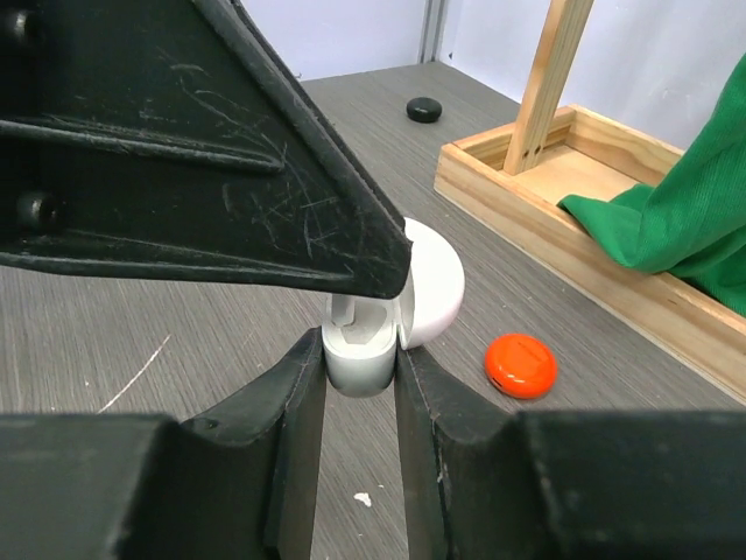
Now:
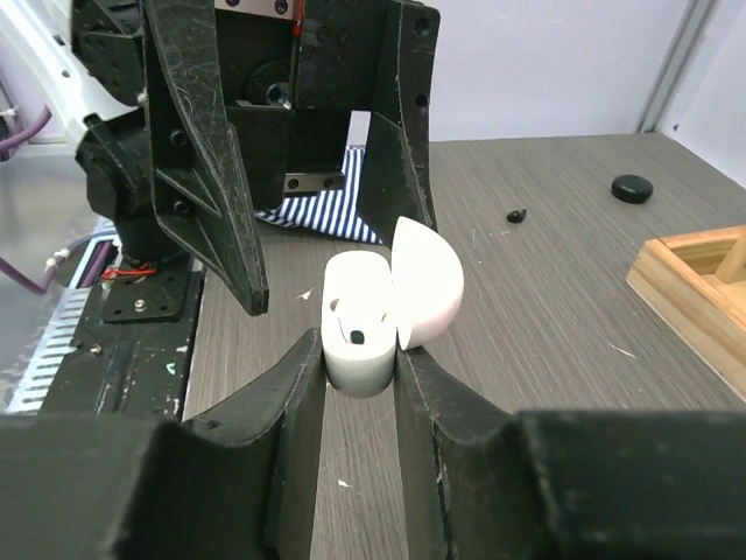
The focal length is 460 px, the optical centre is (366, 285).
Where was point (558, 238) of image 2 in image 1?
[368, 164]
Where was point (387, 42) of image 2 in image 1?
moved
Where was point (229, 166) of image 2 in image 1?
moved
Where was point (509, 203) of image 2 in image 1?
hidden
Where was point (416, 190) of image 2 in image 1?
moved
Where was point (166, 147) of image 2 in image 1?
moved
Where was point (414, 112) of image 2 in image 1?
moved
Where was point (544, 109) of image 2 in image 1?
[332, 49]
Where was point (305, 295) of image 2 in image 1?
hidden
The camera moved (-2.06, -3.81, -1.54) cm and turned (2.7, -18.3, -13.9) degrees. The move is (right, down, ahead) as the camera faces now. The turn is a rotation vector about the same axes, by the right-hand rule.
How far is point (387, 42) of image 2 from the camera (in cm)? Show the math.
Same point in image 1: it moved, so can't triangulate
Depth ≈ 20.2 cm
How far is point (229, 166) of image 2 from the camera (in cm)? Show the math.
Same point in image 1: it moved, so can't triangulate
Depth ≈ 15.9 cm
